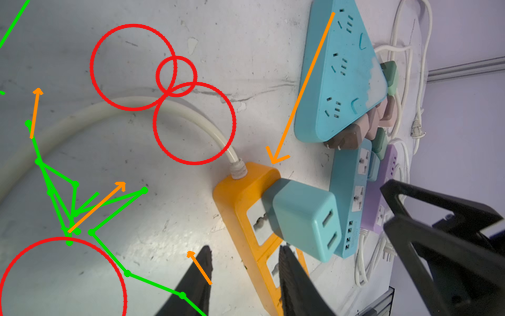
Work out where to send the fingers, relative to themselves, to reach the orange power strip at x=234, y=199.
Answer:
8 millimetres left, 7 millimetres up and 35 millimetres forward to reach the orange power strip at x=234, y=199.
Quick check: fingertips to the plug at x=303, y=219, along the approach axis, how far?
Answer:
16 millimetres.
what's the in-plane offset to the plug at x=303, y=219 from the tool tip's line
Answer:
Go 34 millimetres right and 9 millimetres up.
